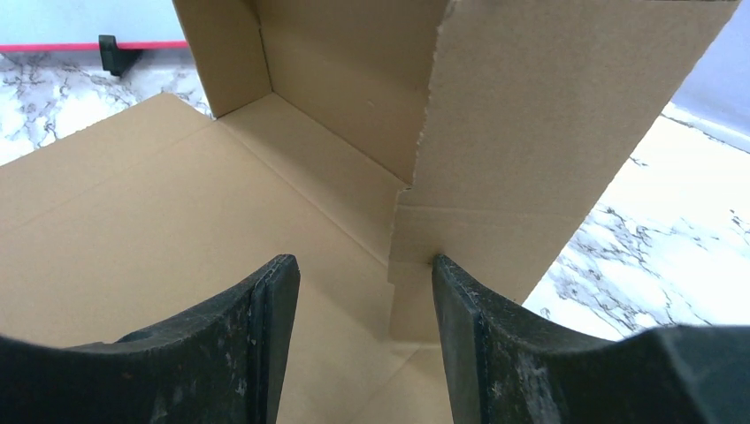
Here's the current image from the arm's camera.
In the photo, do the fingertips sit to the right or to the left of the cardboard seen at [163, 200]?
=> right
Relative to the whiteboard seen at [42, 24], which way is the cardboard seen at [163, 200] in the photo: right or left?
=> right
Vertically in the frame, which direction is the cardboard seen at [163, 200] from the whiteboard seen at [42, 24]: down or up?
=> down
